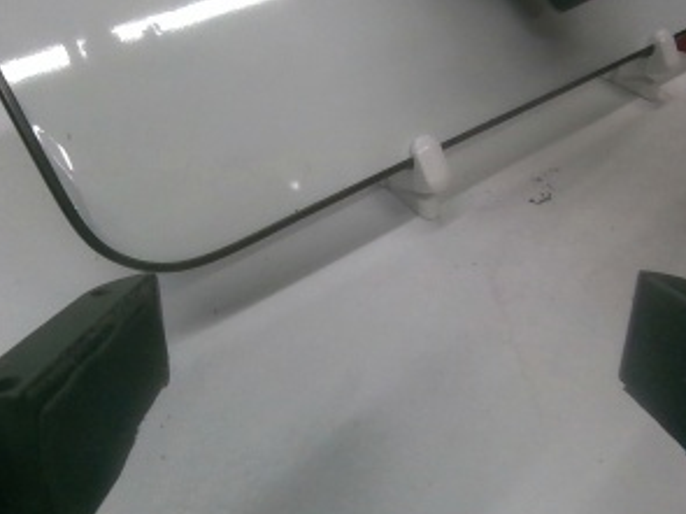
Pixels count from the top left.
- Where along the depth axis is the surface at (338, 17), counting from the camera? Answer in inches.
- 7.1 inches.
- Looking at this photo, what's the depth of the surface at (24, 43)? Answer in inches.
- 5.5 inches.
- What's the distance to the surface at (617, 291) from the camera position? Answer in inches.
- 7.6 inches.
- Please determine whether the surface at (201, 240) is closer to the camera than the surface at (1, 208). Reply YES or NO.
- YES.
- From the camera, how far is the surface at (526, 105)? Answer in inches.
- 8.9 inches.
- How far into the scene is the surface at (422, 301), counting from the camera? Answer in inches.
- 7.4 inches.
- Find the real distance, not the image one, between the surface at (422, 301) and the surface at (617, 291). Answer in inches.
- 3.0 inches.
